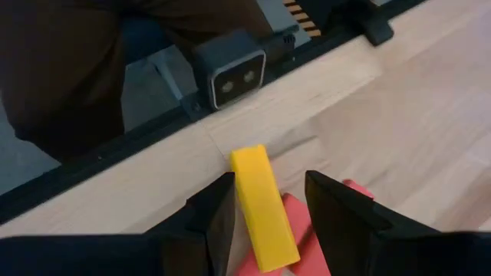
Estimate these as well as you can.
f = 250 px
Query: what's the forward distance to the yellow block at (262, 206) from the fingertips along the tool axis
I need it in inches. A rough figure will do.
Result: Still 1 in.
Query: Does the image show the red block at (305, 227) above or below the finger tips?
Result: In the image, the red block at (305, 227) is below the finger tips.
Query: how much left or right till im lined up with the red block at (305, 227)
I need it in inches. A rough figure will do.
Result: My estimate is 1 in right.
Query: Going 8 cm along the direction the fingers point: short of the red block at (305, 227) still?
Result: no
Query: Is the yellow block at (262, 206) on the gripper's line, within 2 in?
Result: yes
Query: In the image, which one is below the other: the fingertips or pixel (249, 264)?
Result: In the image, pixel (249, 264) is below the fingertips.
